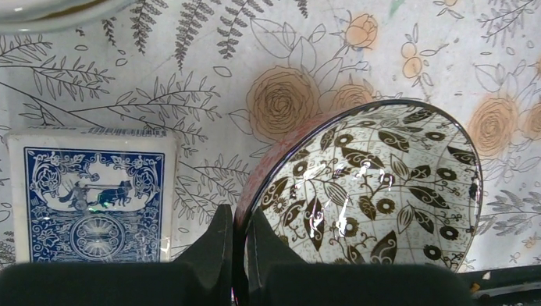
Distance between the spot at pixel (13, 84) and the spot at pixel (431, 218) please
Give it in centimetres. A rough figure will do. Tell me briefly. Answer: 20 centimeters
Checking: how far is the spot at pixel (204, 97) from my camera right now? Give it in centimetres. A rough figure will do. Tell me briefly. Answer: 16 centimeters or so.
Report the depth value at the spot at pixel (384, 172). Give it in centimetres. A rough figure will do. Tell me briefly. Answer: Somewhere near 18 centimeters.
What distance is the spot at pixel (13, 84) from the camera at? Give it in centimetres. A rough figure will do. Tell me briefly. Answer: Looks like 13 centimeters.
